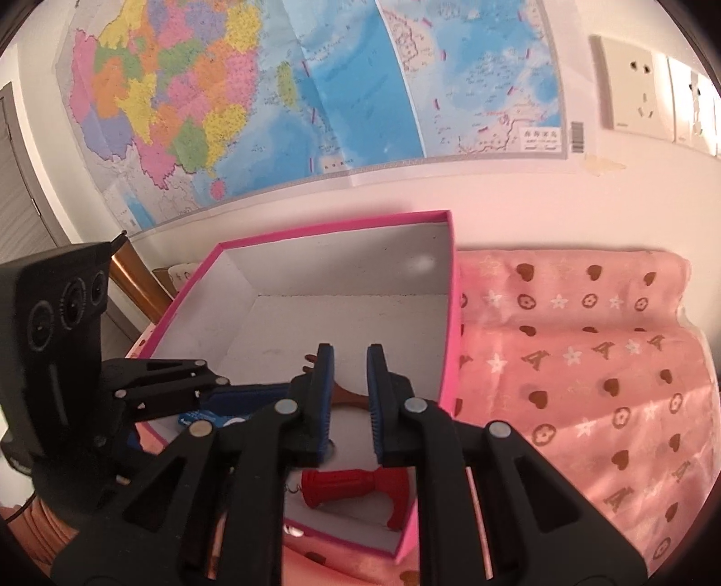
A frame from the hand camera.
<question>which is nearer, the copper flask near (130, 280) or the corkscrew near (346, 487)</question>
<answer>corkscrew</answer>
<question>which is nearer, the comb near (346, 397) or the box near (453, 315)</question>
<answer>box</answer>
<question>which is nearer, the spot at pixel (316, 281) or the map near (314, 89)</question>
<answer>map near (314, 89)</answer>
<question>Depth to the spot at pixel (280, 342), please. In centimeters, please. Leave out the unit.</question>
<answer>32.4</answer>
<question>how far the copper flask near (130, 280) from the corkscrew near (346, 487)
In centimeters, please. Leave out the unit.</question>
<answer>49.8</answer>
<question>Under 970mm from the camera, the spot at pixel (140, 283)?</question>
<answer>Yes</answer>
